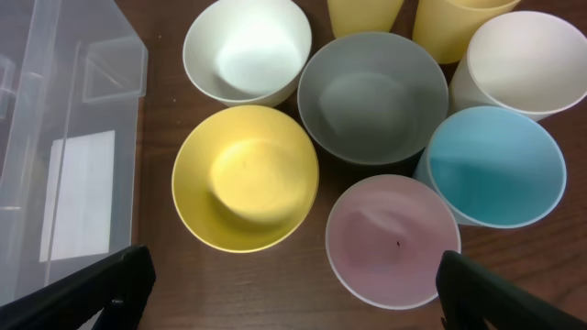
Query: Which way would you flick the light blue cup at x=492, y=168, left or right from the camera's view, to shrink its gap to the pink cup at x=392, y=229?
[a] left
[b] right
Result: a
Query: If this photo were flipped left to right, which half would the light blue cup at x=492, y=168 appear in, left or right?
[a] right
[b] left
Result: b
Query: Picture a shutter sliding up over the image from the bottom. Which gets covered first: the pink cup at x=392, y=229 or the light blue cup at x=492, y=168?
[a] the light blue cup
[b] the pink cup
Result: b
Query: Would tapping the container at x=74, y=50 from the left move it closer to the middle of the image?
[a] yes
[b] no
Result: a
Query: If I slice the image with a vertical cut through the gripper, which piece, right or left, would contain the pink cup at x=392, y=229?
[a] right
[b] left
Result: a
